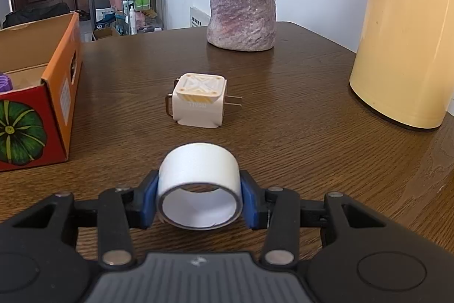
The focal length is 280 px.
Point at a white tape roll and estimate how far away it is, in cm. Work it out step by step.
Location: (193, 164)
Edge pixels: (157, 186), (240, 186)
Apparent size = 240 - 157 = 83 px
Actual size ~ 3.6 cm
Depth = focal length * actual size / apparent size = 280 * 3.6 / 83 = 12.1 cm
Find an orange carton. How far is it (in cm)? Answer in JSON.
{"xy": [22, 127], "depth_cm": 17.0}
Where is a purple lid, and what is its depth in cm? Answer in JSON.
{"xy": [1, 83], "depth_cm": 28.1}
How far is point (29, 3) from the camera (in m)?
3.60
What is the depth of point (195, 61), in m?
0.37
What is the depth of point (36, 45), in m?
0.34
